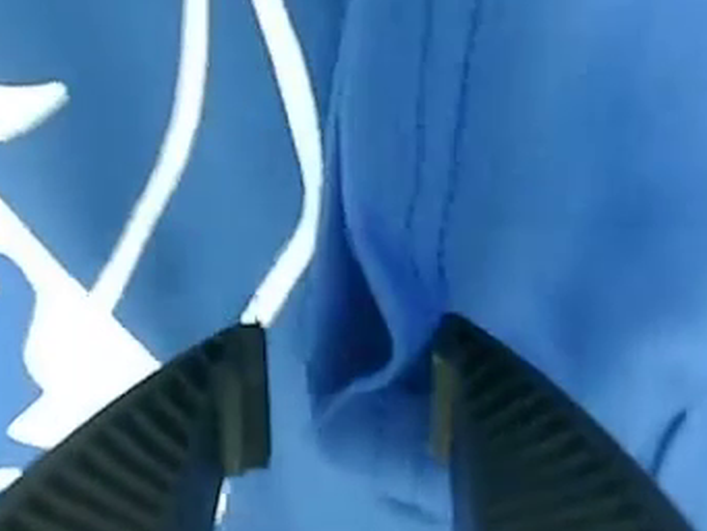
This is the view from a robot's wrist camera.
- the blue shirt at (652, 7) distance from lens: 4.4 inches.
- the point at (171, 488) distance from lens: 3.9 inches.
- the point at (115, 233) distance from lens: 4.9 inches.
- the point at (220, 446) distance from lens: 4.6 inches.
